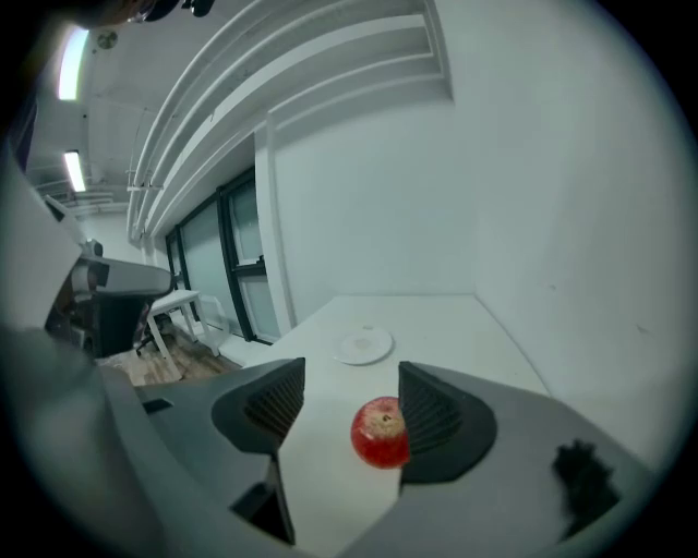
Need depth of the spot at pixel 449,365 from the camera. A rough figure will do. It's about 0.27 m away.
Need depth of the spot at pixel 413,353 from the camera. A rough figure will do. It's about 0.32 m away.
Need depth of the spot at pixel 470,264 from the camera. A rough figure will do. It's about 0.56 m away.
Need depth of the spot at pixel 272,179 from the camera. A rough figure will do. It's about 0.78 m away.
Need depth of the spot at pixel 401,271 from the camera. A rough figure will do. It's about 0.67 m away.
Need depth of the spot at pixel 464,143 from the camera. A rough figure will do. It's about 0.45 m away.
